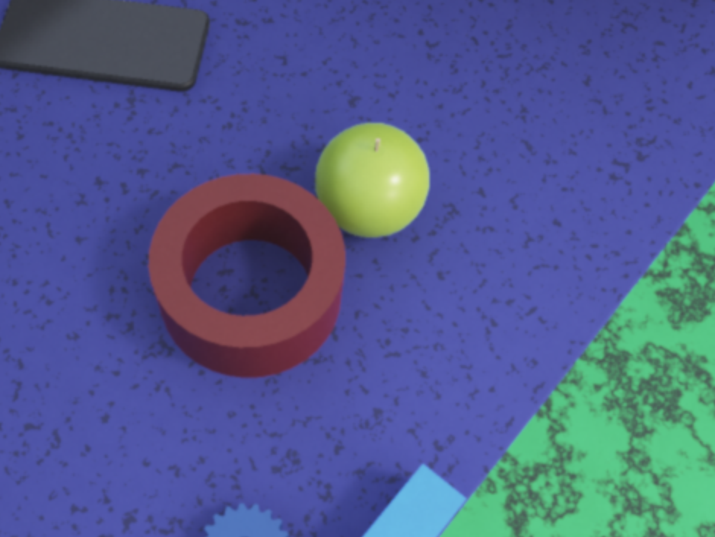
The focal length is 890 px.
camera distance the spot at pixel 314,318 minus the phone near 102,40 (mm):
-133
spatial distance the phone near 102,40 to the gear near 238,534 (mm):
365
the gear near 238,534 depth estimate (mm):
471
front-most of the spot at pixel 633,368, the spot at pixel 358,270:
spot at pixel 358,270
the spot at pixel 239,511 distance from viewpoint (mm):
477
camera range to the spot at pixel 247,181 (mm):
539
